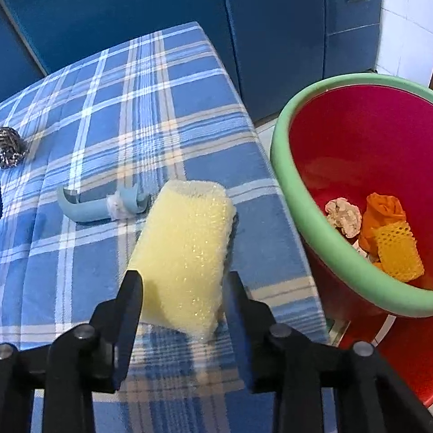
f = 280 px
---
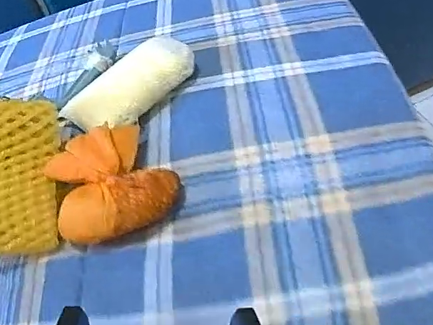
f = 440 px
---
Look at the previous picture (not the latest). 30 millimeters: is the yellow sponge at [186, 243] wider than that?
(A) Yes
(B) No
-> A
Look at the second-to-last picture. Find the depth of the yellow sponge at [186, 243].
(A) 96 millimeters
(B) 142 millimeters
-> B
